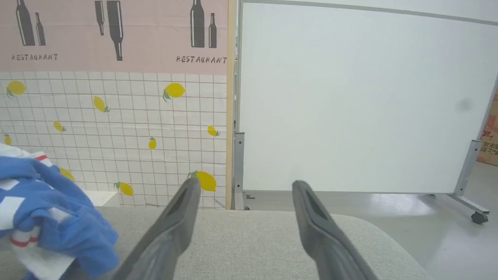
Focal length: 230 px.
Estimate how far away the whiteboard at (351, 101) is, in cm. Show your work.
Physical span ≈ 115.1 cm
Endpoints: (240, 96), (486, 108)
Span in the image = √((486 - 240)² + (108 - 96)²) = 246 px
Distance = focal length · physical span / span in the image = 230 · 115.1 / 246 = 107.6 cm
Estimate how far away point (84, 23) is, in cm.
76.2
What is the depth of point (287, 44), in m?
0.953
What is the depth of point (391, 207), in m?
1.191
